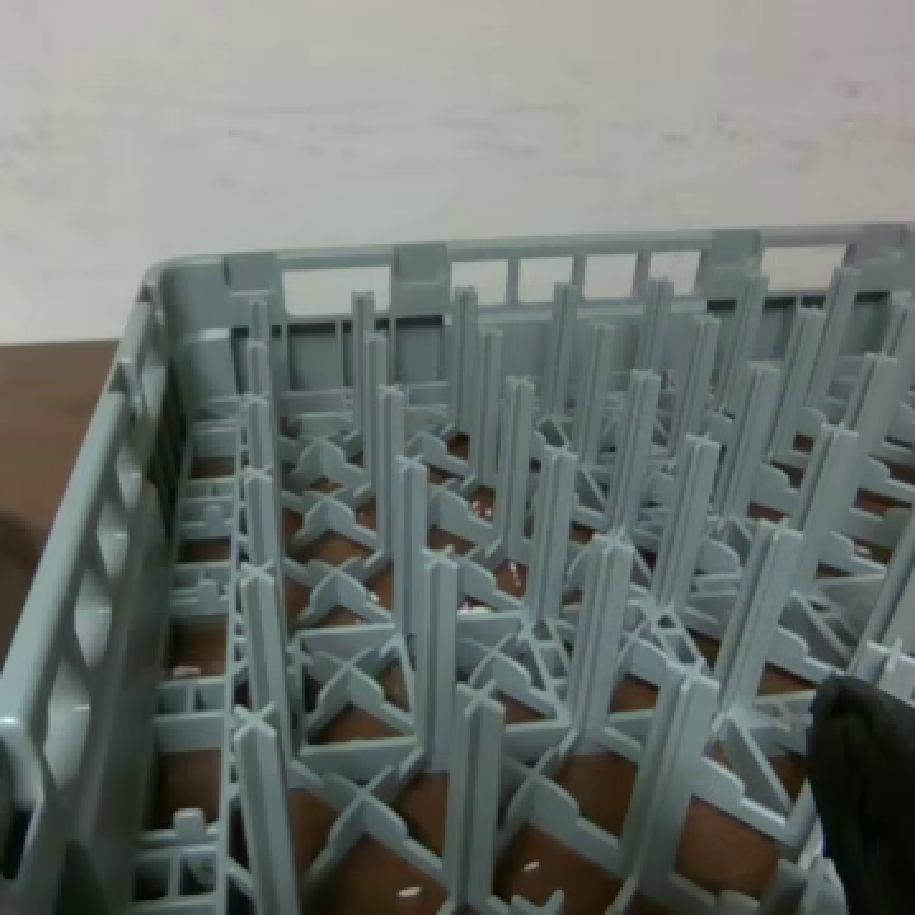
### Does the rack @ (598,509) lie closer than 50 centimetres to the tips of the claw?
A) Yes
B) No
A

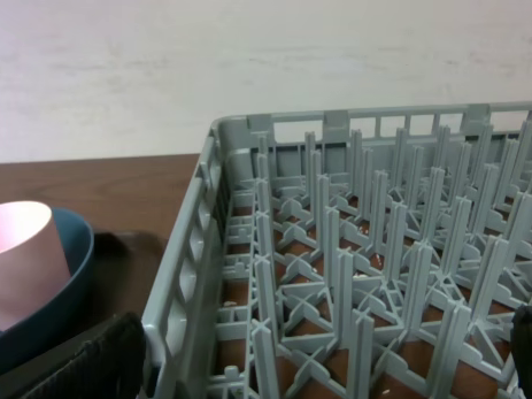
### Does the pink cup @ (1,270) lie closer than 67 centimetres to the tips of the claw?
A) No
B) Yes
B

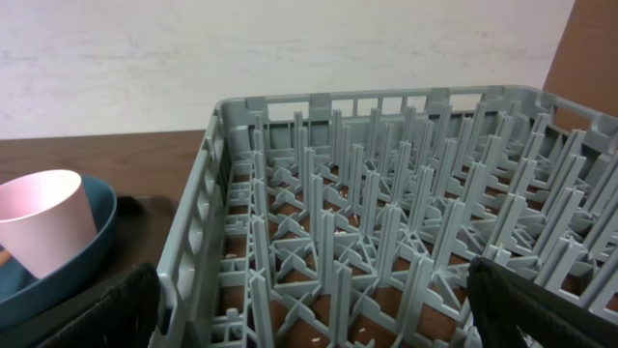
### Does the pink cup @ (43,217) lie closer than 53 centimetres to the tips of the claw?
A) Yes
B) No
A

